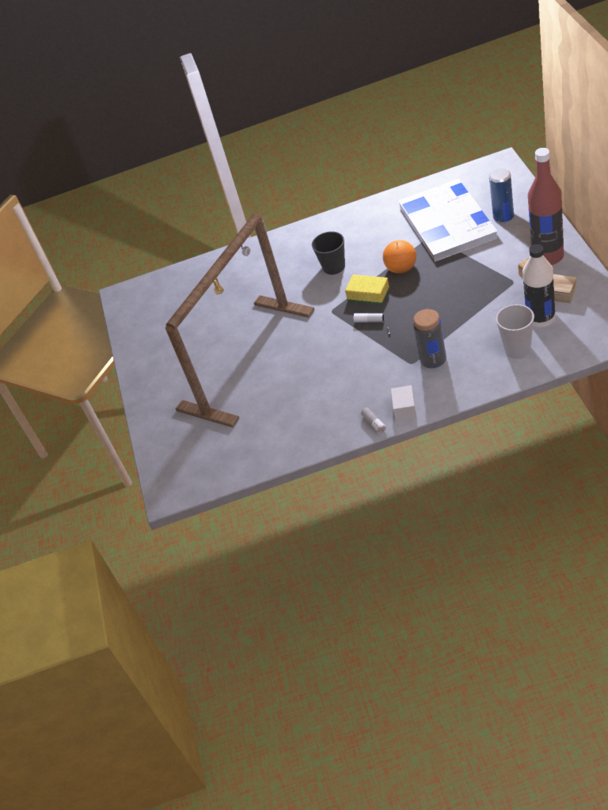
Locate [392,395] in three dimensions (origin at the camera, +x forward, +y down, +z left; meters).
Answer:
(2.320, -0.020, -0.192)

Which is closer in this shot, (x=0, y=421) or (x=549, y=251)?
(x=549, y=251)

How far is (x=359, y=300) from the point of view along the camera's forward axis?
102.06 inches

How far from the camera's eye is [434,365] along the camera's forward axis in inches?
93.97

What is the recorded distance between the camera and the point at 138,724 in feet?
8.266

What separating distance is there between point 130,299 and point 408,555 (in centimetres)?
112.6

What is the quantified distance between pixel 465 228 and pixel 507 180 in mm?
157

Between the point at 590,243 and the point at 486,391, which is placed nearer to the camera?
the point at 486,391

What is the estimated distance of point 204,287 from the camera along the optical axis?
230.2 centimetres

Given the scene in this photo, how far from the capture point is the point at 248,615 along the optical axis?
315.8 centimetres

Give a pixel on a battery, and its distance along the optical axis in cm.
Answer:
(368, 317), 253.0 cm

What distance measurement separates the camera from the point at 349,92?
16.169 ft

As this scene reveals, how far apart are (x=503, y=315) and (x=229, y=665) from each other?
1.352 meters

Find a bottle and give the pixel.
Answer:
(539, 287)

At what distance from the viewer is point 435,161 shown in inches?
174.69

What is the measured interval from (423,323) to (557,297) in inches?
14.24

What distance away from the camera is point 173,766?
8.860 ft

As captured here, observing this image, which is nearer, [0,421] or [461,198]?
[461,198]

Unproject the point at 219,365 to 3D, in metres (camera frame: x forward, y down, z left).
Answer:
(2.557, -0.096, 0.203)
